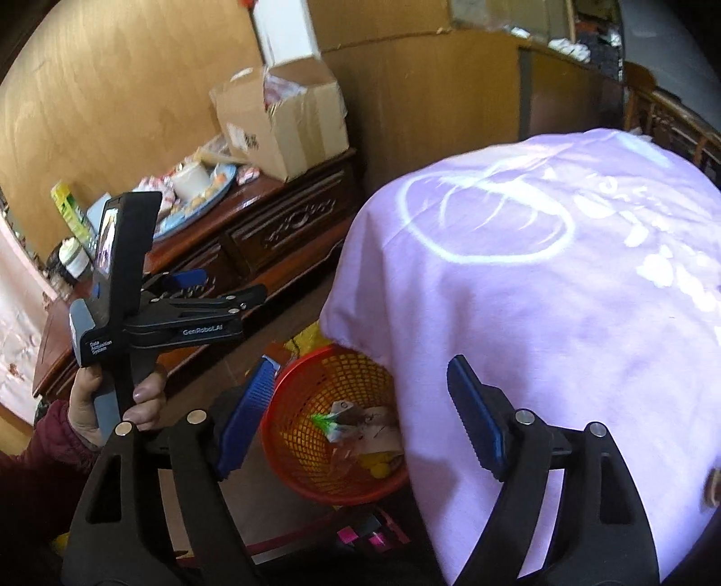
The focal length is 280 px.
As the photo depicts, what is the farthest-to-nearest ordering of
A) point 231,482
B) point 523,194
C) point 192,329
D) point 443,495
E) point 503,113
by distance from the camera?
1. point 231,482
2. point 503,113
3. point 523,194
4. point 192,329
5. point 443,495

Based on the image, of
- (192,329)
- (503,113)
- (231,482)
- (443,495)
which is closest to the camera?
(443,495)

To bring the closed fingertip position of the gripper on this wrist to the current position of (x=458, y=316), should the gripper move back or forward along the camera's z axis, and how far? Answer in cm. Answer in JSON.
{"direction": "forward", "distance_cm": 3.5}

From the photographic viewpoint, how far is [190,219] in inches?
19.71

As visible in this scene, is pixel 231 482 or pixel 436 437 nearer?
pixel 436 437

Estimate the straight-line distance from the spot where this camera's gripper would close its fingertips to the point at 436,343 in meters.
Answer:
0.06

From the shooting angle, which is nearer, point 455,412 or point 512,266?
point 455,412

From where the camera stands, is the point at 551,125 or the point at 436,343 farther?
the point at 551,125

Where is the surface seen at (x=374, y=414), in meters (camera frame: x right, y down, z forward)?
(0.020, 0.204, 0.410)

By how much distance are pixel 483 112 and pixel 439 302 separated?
0.39 metres

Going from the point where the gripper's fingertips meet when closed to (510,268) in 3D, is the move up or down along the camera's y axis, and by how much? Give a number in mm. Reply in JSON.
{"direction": "up", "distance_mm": 49}

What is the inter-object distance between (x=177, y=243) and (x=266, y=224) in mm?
208

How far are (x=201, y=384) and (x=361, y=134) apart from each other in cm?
86.4

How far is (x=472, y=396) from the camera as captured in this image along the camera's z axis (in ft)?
0.28

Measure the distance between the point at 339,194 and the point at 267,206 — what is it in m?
0.20

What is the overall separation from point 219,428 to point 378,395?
383mm

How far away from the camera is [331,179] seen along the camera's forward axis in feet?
2.10

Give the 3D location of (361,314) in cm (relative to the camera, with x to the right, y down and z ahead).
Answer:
(-0.1, 2.9, 29.2)

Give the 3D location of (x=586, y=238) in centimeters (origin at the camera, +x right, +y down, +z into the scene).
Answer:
(17.7, -3.9, 16.3)

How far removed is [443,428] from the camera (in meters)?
0.15

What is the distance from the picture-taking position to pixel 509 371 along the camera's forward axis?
0.13 metres

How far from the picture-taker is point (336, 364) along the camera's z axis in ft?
1.23

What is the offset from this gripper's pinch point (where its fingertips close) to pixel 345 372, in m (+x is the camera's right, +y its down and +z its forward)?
(-0.025, 0.087, 0.260)

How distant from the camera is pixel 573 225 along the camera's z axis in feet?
0.57

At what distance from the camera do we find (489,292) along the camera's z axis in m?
0.16

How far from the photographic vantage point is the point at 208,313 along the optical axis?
16.3 cm

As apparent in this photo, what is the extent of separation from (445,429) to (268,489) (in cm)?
60.7
